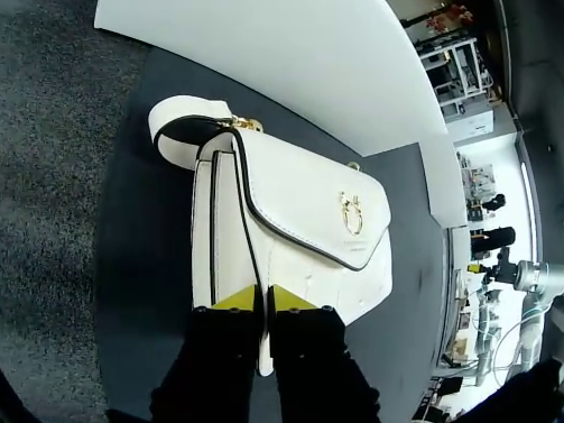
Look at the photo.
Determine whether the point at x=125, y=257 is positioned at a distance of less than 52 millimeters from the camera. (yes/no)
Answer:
no
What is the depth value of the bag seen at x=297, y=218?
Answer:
around 129 millimeters
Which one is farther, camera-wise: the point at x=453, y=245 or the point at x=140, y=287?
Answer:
the point at x=453, y=245
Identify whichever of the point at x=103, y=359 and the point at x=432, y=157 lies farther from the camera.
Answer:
the point at x=432, y=157
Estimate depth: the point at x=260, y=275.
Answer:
around 115 millimeters
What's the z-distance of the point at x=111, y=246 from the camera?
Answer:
around 115 millimeters
